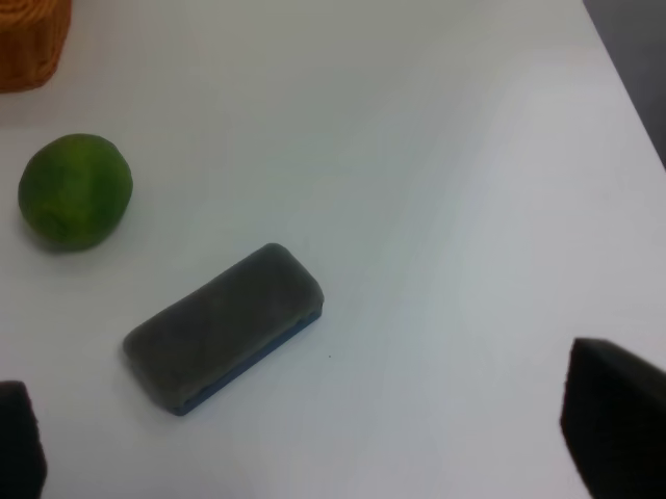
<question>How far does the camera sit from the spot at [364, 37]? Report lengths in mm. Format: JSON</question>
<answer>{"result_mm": 450}</answer>
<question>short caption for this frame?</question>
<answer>Wrist view of a white tabletop with a few objects</answer>
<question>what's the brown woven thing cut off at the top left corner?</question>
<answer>a wicker-style basket</answer>
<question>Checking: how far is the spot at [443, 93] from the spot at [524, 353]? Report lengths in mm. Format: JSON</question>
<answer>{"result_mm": 193}</answer>
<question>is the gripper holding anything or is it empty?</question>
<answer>It's empty, with nothing between the fingers.</answer>
